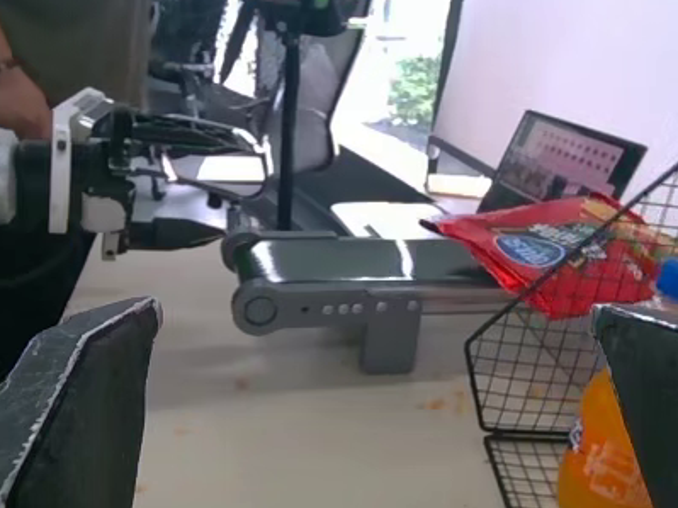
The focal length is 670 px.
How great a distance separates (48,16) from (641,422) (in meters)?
0.966

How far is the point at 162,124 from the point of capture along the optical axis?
43.4 cm

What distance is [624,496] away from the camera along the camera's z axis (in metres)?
0.349

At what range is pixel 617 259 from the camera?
0.497m

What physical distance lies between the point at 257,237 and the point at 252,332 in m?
0.101

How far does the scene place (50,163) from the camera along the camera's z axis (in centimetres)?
39.2

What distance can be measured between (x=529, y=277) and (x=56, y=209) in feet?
1.032

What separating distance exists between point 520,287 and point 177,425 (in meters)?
0.252

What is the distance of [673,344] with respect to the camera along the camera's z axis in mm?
85

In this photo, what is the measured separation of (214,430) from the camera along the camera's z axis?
42.7 cm

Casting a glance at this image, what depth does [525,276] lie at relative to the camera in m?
0.474

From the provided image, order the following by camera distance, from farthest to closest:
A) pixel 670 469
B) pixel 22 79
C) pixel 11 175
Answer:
pixel 22 79 > pixel 11 175 > pixel 670 469

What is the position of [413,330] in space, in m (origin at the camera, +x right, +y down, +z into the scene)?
(0.055, 0.056, 0.498)

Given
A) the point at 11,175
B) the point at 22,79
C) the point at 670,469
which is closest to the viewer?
the point at 670,469

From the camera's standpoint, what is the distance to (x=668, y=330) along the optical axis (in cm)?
8.6

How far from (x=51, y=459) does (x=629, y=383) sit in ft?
0.251

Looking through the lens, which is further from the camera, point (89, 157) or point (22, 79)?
point (22, 79)

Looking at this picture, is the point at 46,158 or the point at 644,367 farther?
the point at 46,158

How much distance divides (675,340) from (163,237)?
405 millimetres

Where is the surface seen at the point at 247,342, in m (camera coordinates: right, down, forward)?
(-0.072, 0.069, 0.527)

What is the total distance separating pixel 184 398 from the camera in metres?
0.454

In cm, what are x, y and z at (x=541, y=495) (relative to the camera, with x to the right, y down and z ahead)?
(12.1, 14.5, 40.3)
